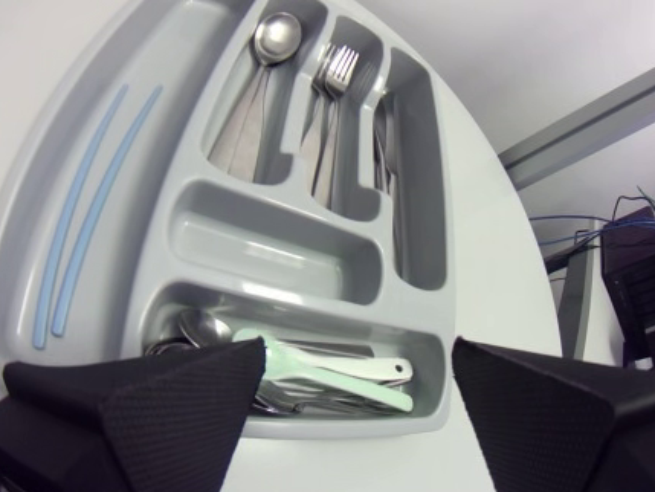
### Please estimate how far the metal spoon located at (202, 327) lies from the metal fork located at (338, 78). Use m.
approximately 0.261 metres

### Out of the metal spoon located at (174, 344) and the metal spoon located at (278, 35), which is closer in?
the metal spoon located at (174, 344)

